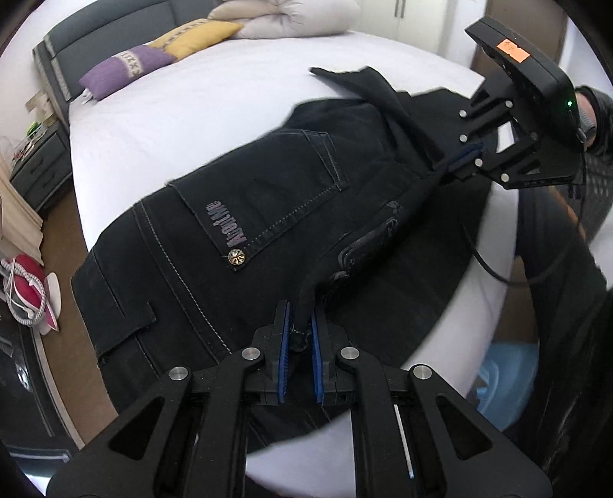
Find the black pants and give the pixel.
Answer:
(267, 214)

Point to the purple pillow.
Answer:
[125,68]

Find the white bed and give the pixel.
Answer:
[184,99]

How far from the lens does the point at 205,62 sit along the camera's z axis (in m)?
0.534

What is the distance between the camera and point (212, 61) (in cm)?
52.1

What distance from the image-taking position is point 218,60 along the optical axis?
0.520 m
